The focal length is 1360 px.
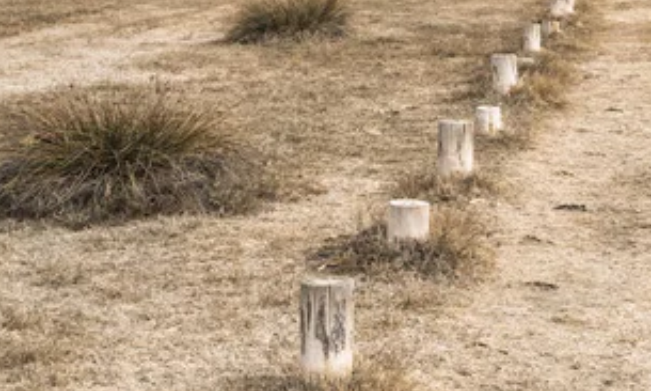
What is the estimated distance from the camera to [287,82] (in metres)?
15.0

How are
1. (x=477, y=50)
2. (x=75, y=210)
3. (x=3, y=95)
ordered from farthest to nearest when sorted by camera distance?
(x=477, y=50), (x=3, y=95), (x=75, y=210)

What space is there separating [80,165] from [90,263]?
146 centimetres

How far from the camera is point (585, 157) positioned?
35.0 feet

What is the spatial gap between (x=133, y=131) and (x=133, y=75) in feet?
22.9

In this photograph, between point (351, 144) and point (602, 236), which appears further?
point (351, 144)

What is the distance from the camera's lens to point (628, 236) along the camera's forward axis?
8.16 meters

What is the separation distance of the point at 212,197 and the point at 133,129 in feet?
2.39

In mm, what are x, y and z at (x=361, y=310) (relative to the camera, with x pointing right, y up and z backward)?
(178, -562, -6658)

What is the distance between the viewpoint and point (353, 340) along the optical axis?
18.5ft

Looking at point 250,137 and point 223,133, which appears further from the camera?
point 250,137

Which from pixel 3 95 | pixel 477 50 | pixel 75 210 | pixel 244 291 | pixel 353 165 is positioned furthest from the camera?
pixel 477 50

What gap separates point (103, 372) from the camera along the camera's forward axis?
5921mm

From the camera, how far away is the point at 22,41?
1957 cm

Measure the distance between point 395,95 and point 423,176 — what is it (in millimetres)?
4757

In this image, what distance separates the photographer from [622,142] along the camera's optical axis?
11.3 meters

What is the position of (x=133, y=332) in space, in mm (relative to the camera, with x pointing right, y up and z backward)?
(-899, -639, -6480)

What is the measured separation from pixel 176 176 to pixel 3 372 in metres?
3.24

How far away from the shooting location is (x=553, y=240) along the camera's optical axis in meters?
8.11

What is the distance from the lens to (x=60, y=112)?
9.43 meters

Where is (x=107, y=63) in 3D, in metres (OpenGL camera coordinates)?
(-2.74, 1.67, -17.24)

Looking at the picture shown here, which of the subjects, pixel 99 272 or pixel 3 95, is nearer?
pixel 99 272

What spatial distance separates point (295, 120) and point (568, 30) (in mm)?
8705
